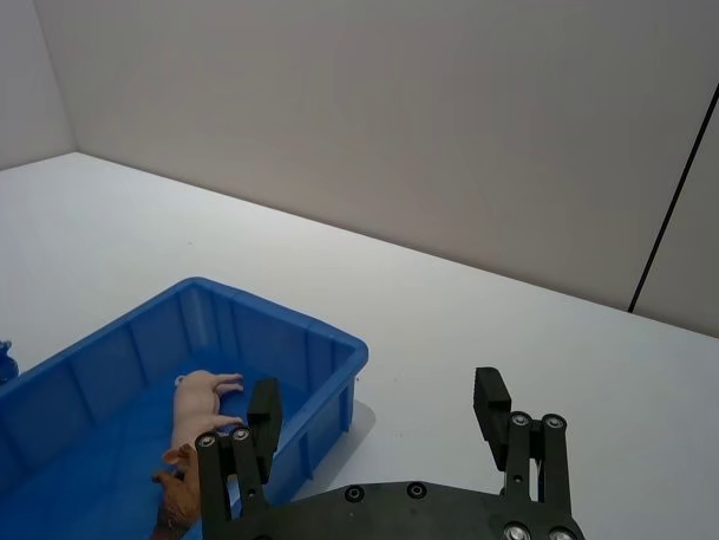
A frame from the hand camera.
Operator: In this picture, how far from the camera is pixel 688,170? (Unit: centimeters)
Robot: 41.4 centimeters.
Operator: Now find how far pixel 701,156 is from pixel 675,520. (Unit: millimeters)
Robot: 299 millimeters.
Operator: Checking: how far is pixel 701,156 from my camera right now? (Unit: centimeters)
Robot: 40.2 centimeters.
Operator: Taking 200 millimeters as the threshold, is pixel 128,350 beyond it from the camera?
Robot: Yes.
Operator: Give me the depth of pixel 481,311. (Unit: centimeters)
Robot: 48.8 centimeters.
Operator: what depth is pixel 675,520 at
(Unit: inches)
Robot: 11.7 inches.
